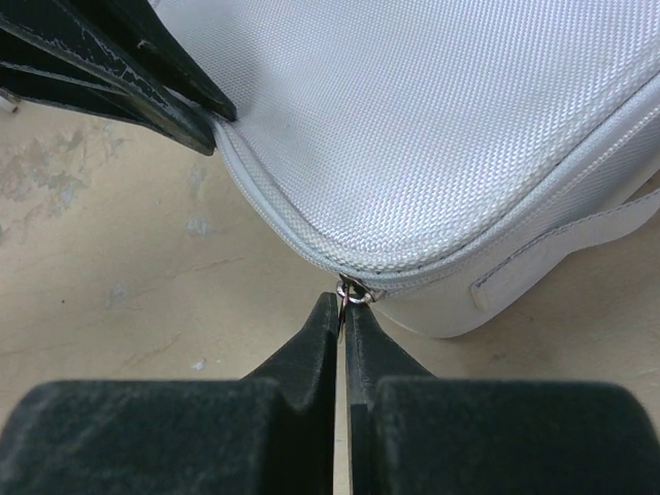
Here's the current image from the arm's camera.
> quick q: point (330, 53) under 8.1 centimetres from the cam?
Nope
> What is the distance between the camera and point (304, 73)?
Around 17 centimetres
> Work out how much farther point (58, 165) lies from the camera than point (646, 391) does.
Around 20 centimetres
> Find the distance between point (204, 430) and the camera.
Around 3 centimetres
> What depth would a depth sensor at the camera report for point (386, 264)?
Around 12 centimetres
> Checking: how far is point (556, 126) from my camera right now?
Around 12 centimetres
